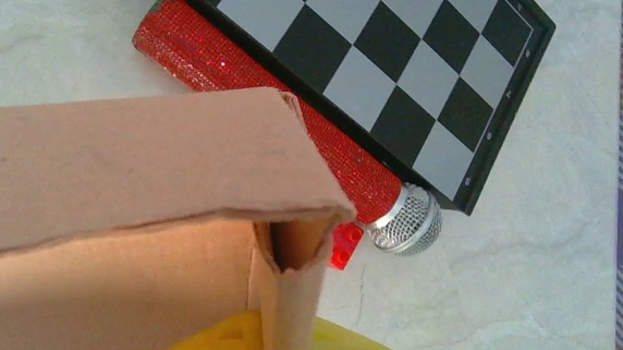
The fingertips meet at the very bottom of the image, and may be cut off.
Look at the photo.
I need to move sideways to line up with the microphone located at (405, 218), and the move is 3 inches right.
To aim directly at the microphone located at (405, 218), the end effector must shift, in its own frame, down.
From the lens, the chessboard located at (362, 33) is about 11 inches away.
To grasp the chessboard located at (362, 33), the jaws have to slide right.
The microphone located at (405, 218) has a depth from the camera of 11 inches.
